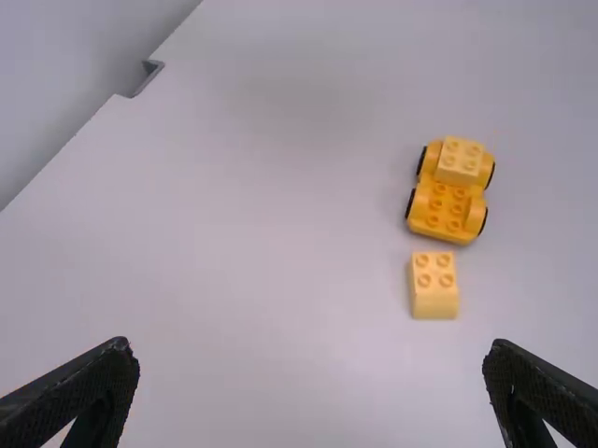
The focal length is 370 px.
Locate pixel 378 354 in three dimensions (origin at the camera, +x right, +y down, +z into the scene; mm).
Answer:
(53, 94, 269)

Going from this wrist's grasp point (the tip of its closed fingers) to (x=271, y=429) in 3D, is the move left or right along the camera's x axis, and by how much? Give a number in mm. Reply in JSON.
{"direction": "left", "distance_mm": 25}

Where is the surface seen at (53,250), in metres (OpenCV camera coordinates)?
(-0.235, 0.021, 0.335)

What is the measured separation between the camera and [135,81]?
481 mm

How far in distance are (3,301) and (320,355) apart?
0.28 meters

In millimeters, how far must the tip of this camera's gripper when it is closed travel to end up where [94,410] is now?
51

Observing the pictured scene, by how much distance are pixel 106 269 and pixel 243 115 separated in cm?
20.6

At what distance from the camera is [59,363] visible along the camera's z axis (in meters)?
0.29

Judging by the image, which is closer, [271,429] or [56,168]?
[271,429]

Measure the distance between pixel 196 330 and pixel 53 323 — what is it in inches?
4.92

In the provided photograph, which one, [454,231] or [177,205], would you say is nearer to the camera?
[454,231]

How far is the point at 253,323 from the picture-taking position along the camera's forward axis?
0.29 m

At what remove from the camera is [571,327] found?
0.27m

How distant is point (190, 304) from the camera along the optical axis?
0.30 meters

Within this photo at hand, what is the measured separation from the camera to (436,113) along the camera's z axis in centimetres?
37.2

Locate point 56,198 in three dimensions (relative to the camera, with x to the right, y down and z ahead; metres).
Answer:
(-0.252, -0.030, 0.364)

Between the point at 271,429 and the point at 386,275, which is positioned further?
the point at 386,275

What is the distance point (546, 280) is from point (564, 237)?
0.04 m

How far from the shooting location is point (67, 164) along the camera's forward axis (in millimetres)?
384

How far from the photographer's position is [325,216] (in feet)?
1.07

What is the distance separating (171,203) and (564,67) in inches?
17.13

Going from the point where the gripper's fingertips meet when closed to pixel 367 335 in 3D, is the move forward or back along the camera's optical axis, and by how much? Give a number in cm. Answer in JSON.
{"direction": "forward", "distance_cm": 18.2}

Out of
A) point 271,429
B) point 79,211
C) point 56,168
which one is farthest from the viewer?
point 56,168

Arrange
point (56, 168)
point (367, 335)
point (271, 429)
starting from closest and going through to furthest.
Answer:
1. point (271, 429)
2. point (367, 335)
3. point (56, 168)

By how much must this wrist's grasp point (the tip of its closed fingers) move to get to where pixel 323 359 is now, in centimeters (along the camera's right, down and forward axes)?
(1.2, 6.4, 17.6)

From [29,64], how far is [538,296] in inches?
20.31

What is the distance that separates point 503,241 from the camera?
30.2 cm
